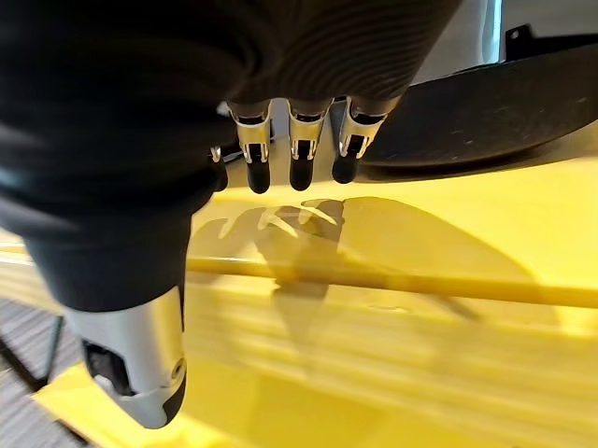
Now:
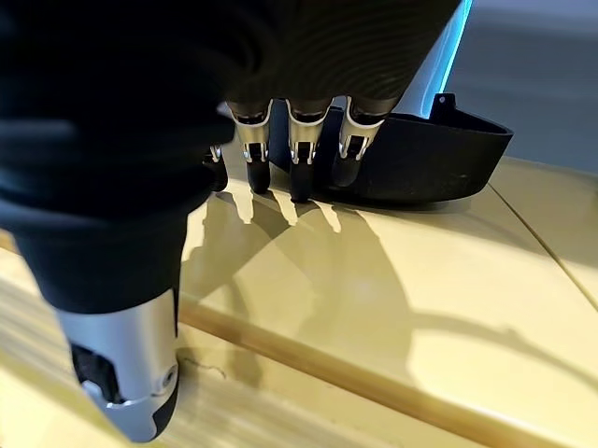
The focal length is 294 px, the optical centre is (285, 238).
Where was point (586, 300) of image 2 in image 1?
out of view
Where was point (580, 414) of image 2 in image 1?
out of view
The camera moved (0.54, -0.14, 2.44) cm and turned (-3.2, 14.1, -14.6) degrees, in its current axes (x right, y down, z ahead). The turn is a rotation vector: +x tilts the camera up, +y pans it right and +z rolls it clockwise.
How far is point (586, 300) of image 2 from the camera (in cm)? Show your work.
In image 1: out of view, so can't triangulate
Estimated depth ≈ 13.2 cm
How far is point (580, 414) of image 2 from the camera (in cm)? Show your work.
In image 1: out of view, so can't triangulate
Estimated depth ≈ 8.4 cm
